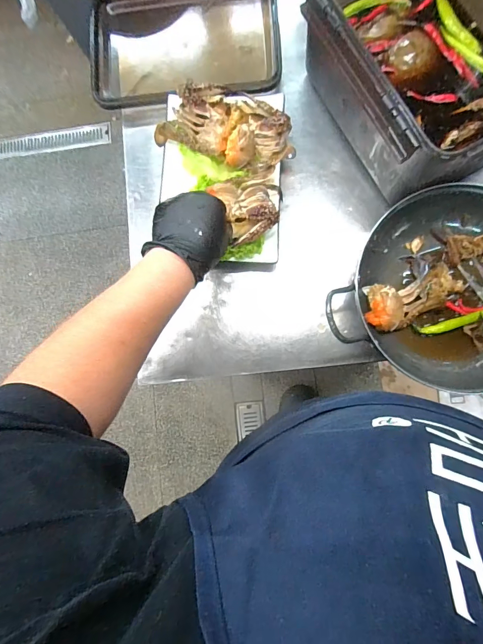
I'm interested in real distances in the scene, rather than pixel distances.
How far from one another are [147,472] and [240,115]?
1140mm

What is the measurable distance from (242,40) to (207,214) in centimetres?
35.9

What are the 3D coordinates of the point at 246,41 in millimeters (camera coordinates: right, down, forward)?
(9, -438, 551)

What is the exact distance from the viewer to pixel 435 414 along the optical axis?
35.1 centimetres

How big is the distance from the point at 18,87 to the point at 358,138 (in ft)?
5.904

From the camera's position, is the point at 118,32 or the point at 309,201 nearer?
the point at 309,201

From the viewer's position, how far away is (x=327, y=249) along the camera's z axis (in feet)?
1.644

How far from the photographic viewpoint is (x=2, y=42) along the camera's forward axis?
154.1 cm

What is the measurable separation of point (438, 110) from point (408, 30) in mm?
118

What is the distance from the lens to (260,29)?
54.7 cm

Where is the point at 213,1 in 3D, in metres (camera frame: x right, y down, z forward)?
(-0.045, -0.514, 0.566)

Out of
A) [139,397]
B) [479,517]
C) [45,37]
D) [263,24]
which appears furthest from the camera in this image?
[45,37]

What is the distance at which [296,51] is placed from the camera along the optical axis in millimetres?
545

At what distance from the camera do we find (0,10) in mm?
1652

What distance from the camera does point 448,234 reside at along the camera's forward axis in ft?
1.545

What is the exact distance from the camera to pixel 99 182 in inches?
55.25

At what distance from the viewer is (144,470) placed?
4.066ft

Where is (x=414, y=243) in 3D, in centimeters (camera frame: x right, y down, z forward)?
(23.9, -10.8, 48.1)

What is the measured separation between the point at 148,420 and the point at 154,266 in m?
1.024

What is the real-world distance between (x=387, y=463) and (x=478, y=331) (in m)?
0.306

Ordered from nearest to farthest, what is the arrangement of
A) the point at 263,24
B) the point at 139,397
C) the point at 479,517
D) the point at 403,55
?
1. the point at 479,517
2. the point at 403,55
3. the point at 263,24
4. the point at 139,397

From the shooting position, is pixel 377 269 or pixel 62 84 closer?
pixel 377 269
